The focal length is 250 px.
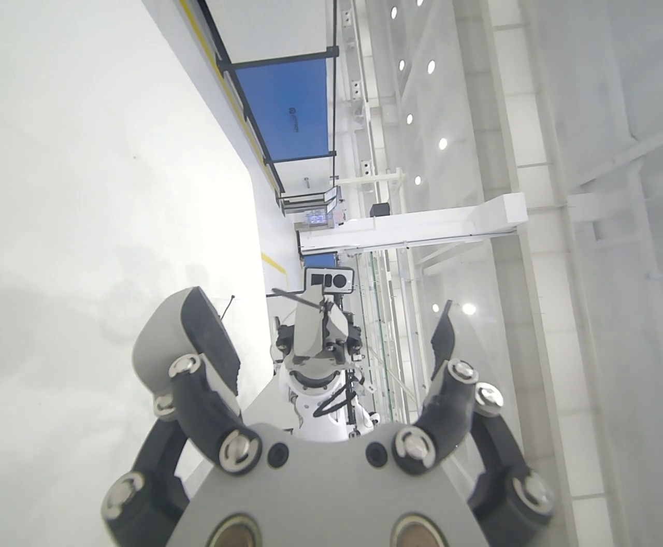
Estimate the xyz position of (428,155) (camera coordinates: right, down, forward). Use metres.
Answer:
(2.012, -2.686, 4.667)

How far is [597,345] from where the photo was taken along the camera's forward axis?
244.4 cm

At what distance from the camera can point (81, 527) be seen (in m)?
0.15

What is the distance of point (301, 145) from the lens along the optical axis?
8.992ft

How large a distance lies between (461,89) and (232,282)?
516.5 centimetres

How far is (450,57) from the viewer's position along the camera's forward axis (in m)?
3.86

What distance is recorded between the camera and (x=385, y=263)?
18.164 ft

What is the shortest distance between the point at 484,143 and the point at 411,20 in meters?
3.46

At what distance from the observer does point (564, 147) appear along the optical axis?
2684mm

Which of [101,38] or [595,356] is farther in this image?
[595,356]

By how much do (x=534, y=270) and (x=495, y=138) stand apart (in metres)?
2.11

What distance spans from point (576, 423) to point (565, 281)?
1.62 m

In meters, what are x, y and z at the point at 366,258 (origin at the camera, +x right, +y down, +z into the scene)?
(0.896, -0.724, 5.465)

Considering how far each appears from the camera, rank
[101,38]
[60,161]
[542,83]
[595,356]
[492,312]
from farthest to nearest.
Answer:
[492,312] > [542,83] > [595,356] > [101,38] > [60,161]

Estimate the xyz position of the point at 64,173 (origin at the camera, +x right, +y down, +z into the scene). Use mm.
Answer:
(-202, -88, 174)

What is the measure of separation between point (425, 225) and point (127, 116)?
3.75m

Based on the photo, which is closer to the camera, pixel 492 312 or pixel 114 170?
pixel 114 170

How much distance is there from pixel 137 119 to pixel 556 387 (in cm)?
392.6

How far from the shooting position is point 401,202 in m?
5.38

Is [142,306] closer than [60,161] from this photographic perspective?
No

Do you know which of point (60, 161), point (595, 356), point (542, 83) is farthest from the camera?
point (542, 83)

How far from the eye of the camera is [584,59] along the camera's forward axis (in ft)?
7.54

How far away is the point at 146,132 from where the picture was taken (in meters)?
0.27
